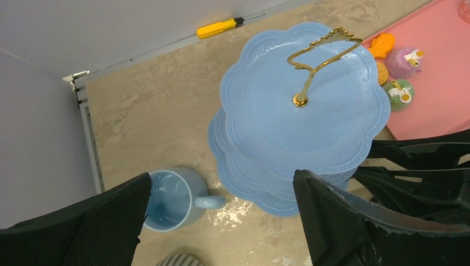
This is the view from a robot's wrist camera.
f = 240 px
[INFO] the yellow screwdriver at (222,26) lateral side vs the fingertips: Left.
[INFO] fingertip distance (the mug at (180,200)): 30 cm.
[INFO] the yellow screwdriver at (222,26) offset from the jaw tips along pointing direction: 42 cm.
